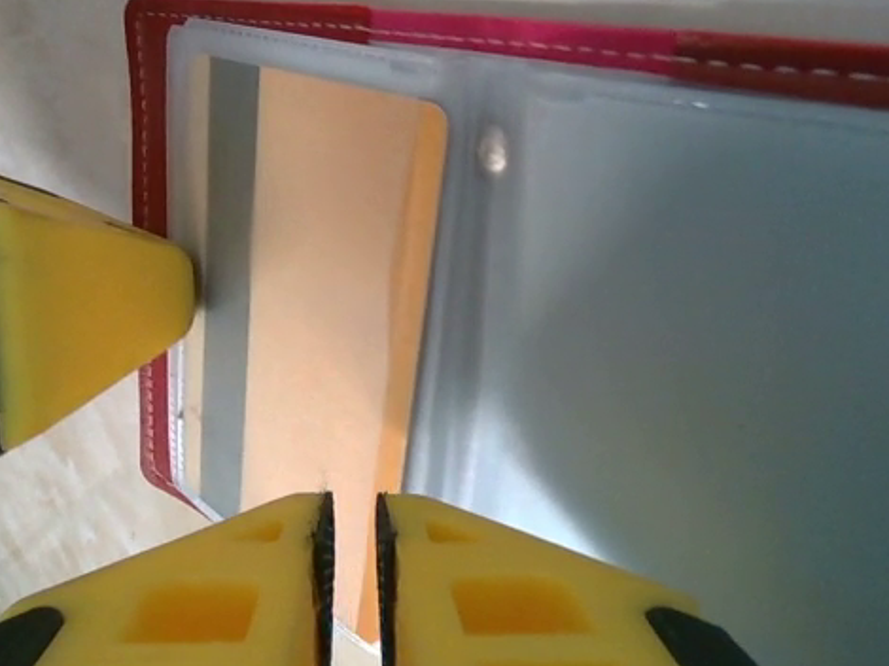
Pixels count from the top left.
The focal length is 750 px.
Getting the TCP in line with the thin slit seen at [443, 241] takes 12 mm right and 29 mm up.
The lateral shift required before the jaws line up with the tan credit card seen at [324, 279] is 5 mm left.
From the look of it, the thin slit seen at [443, 241] is 103 mm from the camera.
In the pointing direction, the distance still to close between the jaws and the tan credit card seen at [324, 279] is 37 mm.
